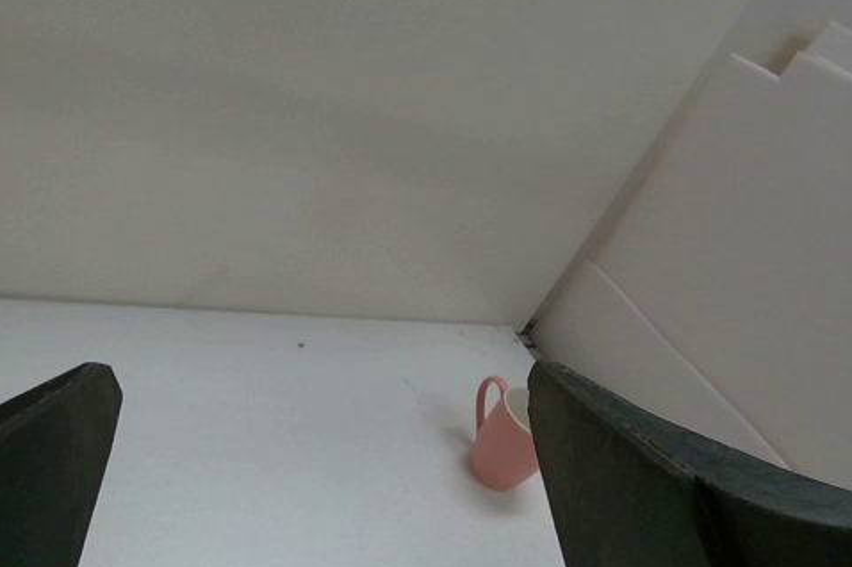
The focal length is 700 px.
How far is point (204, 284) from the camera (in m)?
0.80
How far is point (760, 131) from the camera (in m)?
0.83
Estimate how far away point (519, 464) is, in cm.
75.0
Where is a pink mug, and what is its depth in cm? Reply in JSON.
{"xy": [501, 459], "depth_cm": 75.3}
